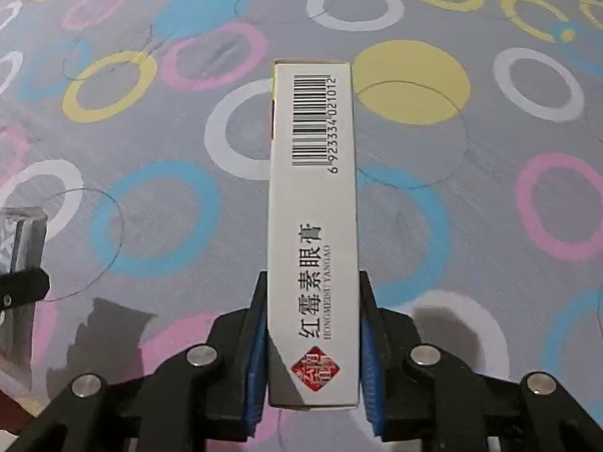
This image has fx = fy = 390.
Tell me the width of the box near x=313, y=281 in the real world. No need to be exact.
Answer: 2 centimetres
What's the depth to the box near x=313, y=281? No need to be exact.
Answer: I'd say 10 centimetres.
